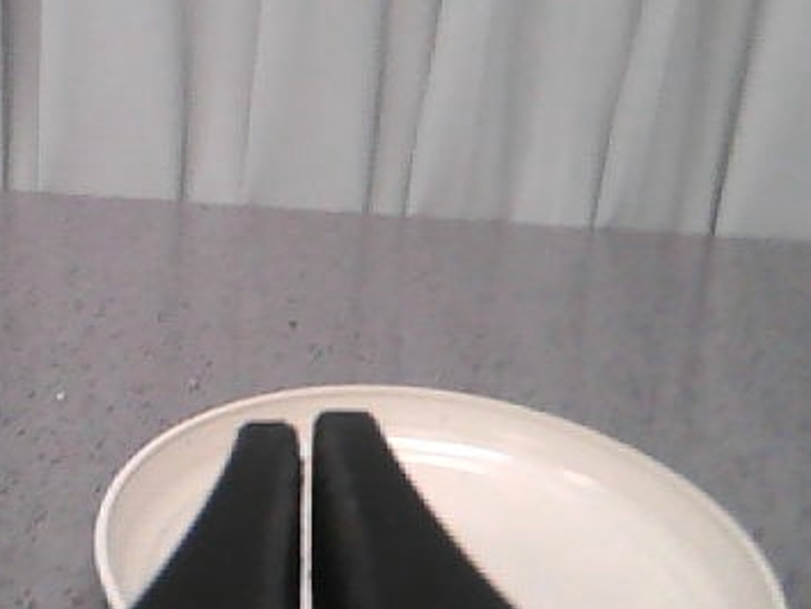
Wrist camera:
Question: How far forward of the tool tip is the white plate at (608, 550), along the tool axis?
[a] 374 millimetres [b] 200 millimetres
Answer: b

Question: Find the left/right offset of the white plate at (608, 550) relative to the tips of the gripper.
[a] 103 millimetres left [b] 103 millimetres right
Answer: b

